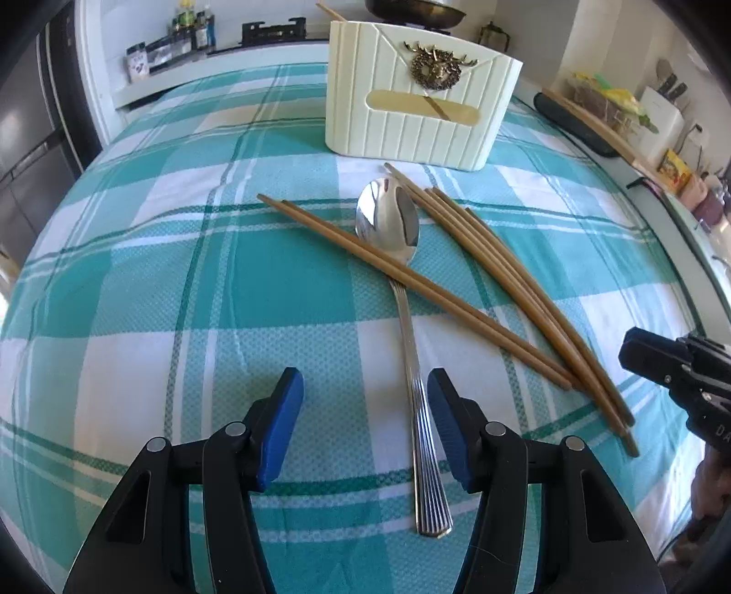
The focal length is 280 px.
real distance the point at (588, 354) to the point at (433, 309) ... 10.8 cm
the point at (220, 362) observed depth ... 12.4 cm
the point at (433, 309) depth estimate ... 15.2 cm
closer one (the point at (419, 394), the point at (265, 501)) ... the point at (265, 501)
